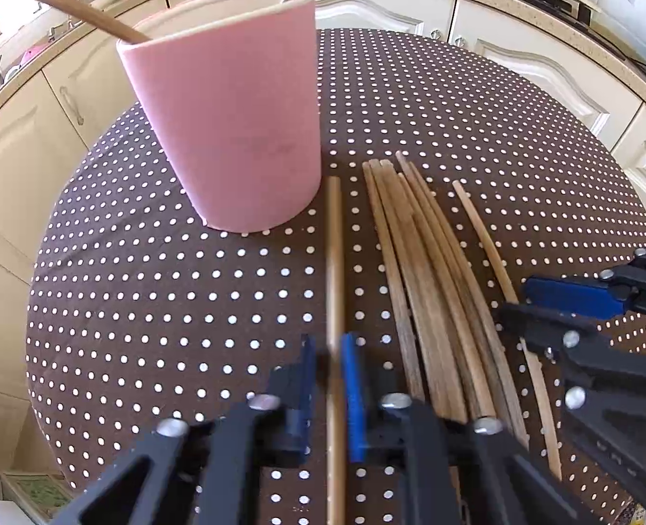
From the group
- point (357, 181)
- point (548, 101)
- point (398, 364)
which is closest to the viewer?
point (398, 364)

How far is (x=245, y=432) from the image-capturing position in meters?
0.063

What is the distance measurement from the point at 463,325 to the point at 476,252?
47 millimetres

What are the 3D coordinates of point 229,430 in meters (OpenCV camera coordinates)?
(-0.023, 0.041, 0.063)

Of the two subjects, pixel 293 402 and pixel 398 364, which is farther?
pixel 398 364

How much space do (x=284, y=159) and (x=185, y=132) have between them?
4.5 cm

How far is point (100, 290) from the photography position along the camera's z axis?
14.0cm

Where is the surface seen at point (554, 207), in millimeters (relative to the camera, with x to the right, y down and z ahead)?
(162, -39, 162)

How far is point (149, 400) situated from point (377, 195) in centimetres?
15.9

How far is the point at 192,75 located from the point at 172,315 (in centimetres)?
10.9

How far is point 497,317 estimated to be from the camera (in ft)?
0.418

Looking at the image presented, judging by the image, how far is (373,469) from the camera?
10.1cm

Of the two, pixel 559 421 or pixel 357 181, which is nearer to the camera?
pixel 559 421

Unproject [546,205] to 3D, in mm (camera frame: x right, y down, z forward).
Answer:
(155, -40, 163)

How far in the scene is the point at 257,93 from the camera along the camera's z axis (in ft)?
0.293

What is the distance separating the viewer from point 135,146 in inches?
7.76

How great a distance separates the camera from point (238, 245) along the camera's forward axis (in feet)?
0.492

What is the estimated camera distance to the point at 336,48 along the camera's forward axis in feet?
0.871

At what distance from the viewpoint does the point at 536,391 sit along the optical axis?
106 mm

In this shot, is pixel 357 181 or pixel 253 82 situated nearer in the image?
pixel 253 82

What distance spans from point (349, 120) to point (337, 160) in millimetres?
46

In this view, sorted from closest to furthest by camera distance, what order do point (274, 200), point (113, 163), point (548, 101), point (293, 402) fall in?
point (293, 402) < point (274, 200) < point (113, 163) < point (548, 101)

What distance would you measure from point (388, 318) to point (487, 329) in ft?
0.155
